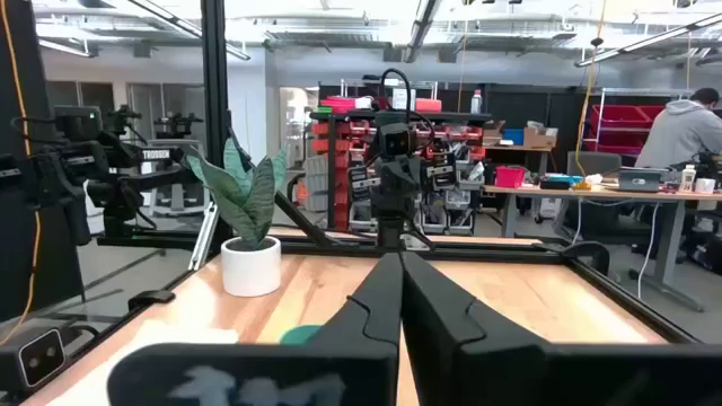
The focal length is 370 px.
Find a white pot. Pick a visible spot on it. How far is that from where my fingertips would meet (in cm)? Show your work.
Where the fingertips would meet: pixel (398, 267), depth ≈ 10.9 cm
White pot: pixel (249, 266), depth ≈ 58.4 cm
Ahead = object depth − fingertip depth = 58.4 − 10.9 = 47.5 cm
Right of the fingertips ≈ -19.1 cm
Down from the fingertips ≈ 8.0 cm
Straight-line distance = √(ahead² + right² + down²) = √(47.5² + (-19.1)² + 8.0²) = 51.8 cm
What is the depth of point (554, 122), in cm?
451.0
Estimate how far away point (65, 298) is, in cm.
234.6
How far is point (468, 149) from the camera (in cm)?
241.4
